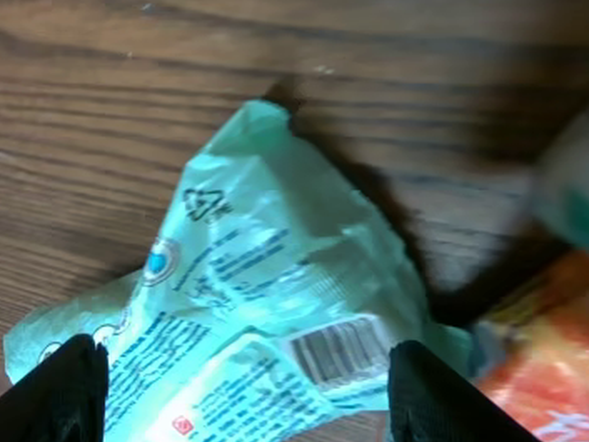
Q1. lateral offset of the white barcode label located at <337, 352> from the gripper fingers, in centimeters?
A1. 1.7 centimeters to the right

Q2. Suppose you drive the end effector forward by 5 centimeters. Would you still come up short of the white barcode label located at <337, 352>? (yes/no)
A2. No

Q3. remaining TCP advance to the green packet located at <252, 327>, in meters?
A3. 0.029 meters

